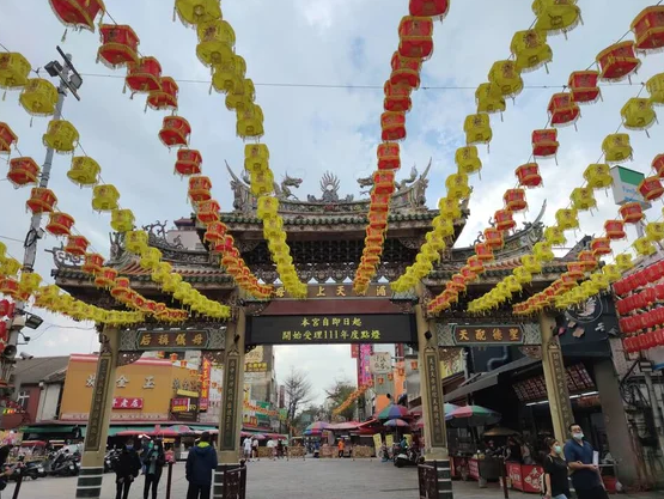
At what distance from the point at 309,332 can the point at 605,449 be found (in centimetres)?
995

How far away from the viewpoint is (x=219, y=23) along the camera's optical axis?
477cm

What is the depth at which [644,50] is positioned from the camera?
203 inches

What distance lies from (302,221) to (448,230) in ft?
17.2

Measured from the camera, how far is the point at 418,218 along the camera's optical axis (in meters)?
12.8

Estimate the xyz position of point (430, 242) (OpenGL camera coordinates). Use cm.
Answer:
(200, 15, -929)

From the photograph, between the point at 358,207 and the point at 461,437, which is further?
the point at 461,437

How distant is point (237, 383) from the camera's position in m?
12.1

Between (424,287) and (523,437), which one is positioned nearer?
(424,287)

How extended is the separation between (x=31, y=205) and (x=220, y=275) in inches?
215

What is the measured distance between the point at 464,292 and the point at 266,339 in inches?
217

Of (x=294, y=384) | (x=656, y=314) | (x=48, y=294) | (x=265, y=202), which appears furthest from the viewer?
(x=294, y=384)

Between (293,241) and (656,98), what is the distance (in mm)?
9407

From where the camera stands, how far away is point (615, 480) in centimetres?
1252

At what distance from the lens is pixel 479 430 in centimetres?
2204

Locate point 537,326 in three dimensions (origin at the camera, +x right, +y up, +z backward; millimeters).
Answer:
(5777, -2149, -12773)

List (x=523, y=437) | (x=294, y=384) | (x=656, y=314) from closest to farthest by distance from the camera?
(x=656, y=314) < (x=523, y=437) < (x=294, y=384)

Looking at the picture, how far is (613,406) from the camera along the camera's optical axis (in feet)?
43.4

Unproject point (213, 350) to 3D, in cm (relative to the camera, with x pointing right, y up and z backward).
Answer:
(-324, -275, -1253)

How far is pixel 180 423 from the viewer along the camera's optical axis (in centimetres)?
3385

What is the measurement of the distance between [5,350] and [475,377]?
17.9 m

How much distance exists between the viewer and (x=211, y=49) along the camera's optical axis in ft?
16.1

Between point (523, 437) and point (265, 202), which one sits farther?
point (523, 437)
